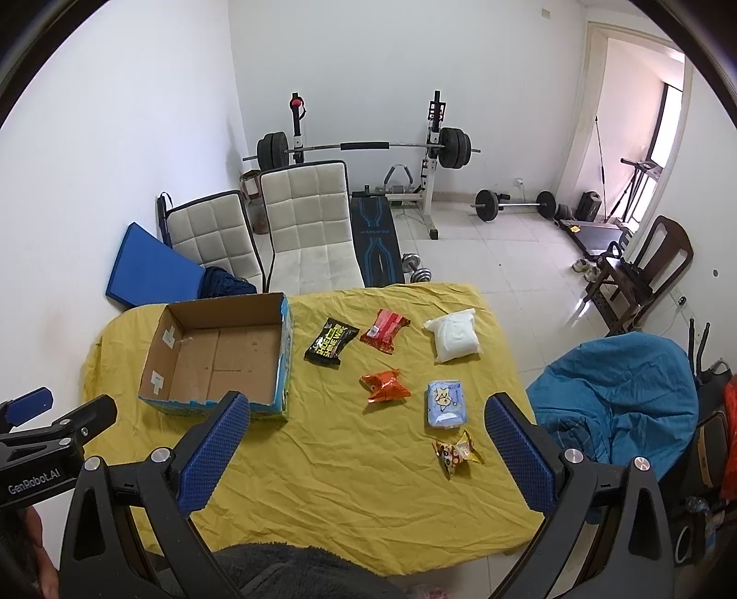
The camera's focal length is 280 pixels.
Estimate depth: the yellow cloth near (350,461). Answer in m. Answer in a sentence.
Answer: Seen from the camera, the yellow cloth near (350,461) lies at a depth of 0.492 metres.
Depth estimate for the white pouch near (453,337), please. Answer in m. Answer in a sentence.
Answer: The white pouch near (453,337) lies at roughly 0.610 metres from the camera.
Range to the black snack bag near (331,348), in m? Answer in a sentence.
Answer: The black snack bag near (331,348) lies at roughly 0.640 metres from the camera.
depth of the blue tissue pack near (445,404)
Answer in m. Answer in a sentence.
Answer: The distance between the lens and the blue tissue pack near (445,404) is 0.530 metres.
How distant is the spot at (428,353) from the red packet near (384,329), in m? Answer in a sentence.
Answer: The estimated distance from the spot at (428,353) to the red packet near (384,329) is 0.116 metres.
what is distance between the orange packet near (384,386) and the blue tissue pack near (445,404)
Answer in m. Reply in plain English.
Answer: Straight-line distance, the orange packet near (384,386) to the blue tissue pack near (445,404): 0.129 metres.
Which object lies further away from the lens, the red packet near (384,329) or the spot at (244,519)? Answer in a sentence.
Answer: Between the red packet near (384,329) and the spot at (244,519), the object deeper in the scene is the red packet near (384,329).
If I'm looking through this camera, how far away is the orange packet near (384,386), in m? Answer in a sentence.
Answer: From the viewpoint of this photo, the orange packet near (384,386) is 0.547 metres away.
